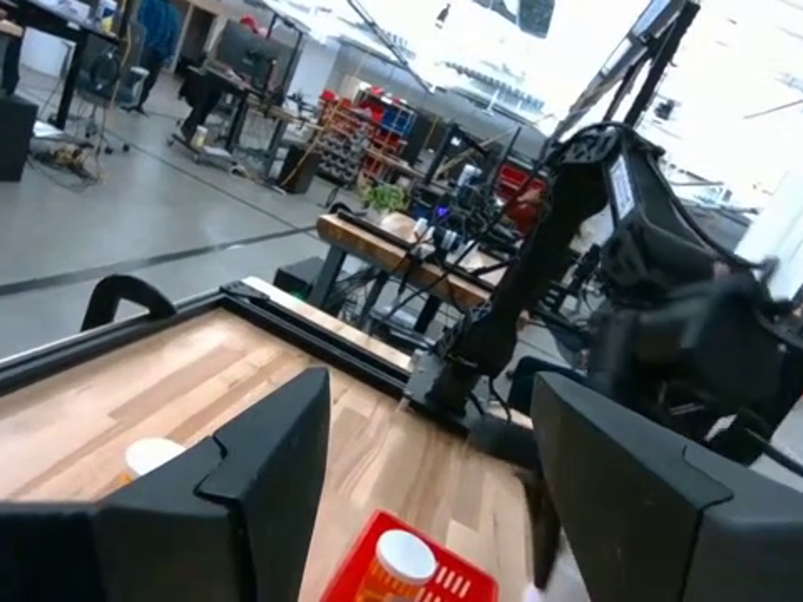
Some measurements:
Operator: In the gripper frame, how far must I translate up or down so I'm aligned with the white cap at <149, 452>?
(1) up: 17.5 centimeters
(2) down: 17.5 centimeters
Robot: 2
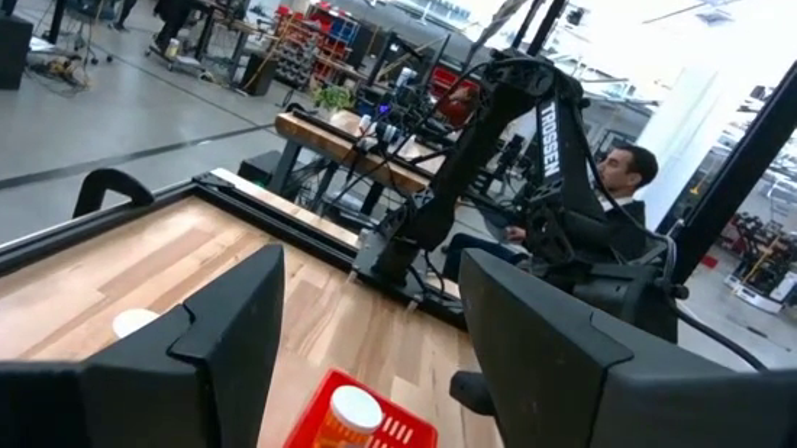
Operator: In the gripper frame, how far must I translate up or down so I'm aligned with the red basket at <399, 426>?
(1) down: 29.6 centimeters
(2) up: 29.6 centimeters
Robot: 1
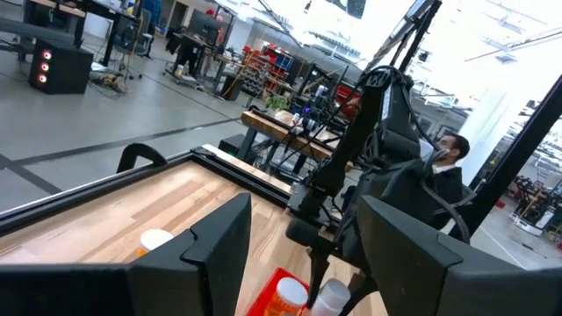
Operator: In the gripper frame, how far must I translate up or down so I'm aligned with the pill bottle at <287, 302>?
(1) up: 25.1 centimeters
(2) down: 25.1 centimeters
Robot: 2
